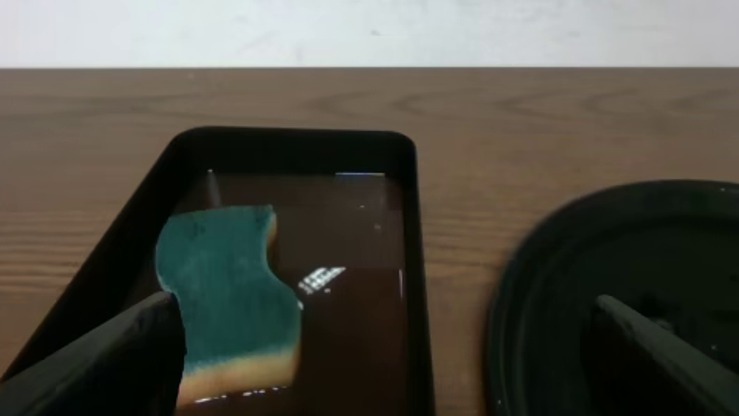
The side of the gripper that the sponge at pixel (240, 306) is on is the left.
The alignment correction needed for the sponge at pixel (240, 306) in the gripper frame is 74 millimetres left and 120 millimetres down.
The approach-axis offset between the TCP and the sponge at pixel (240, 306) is 127 millimetres.
